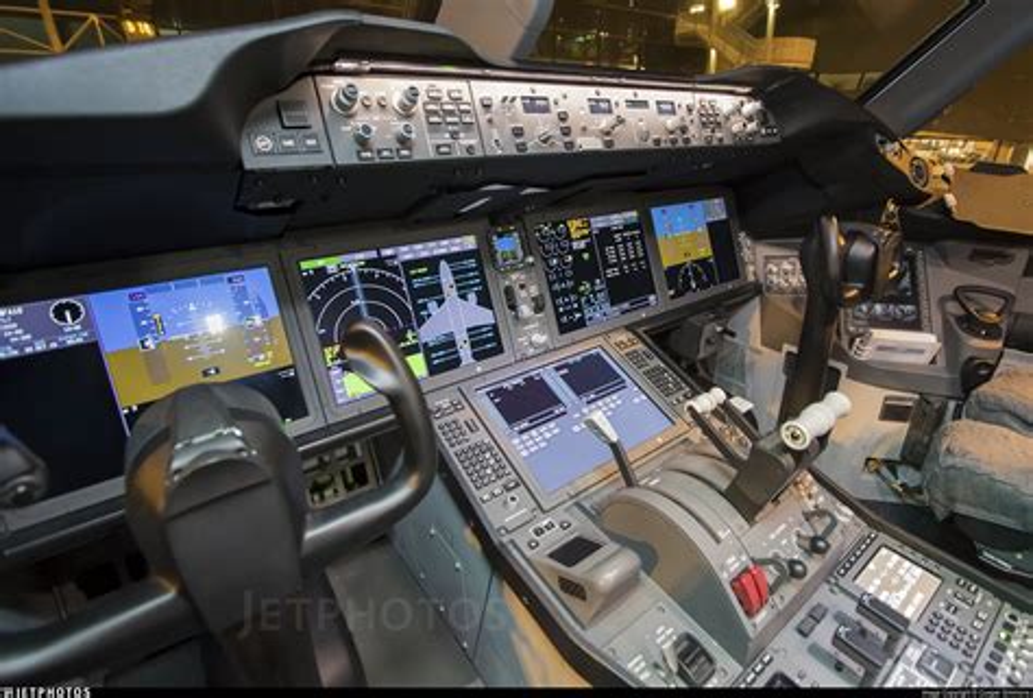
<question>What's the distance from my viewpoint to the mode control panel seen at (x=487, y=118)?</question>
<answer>1.047 metres</answer>
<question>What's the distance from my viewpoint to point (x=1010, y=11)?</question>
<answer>1.566 metres</answer>
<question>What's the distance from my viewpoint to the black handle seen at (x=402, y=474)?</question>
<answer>0.625 metres</answer>
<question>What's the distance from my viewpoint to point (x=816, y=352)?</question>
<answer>1.278 metres</answer>
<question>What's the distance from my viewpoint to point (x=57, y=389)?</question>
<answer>0.918 metres</answer>
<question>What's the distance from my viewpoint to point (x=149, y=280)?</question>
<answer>0.989 metres</answer>
